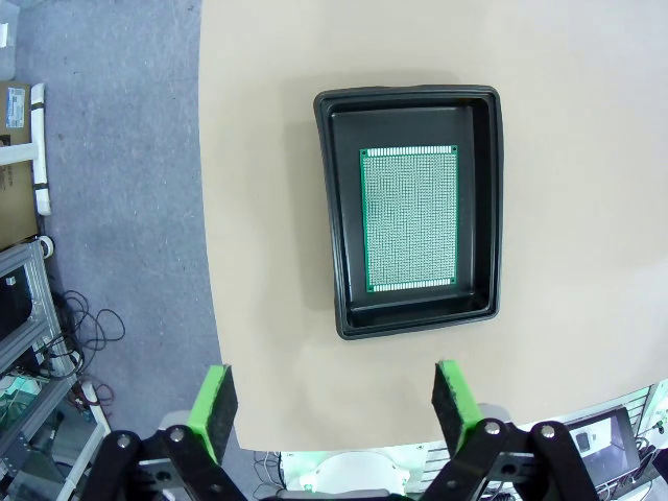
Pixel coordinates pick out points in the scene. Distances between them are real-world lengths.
Euclidean the spot at 96,195–the spot at 315,88: 1183 mm
depth at the spot at 412,248: 309 mm
deeper object, the spot at 528,136 vs the spot at 151,146: The spot at 151,146
the spot at 136,102 depth value: 1035 mm
depth at the spot at 96,195: 1120 mm
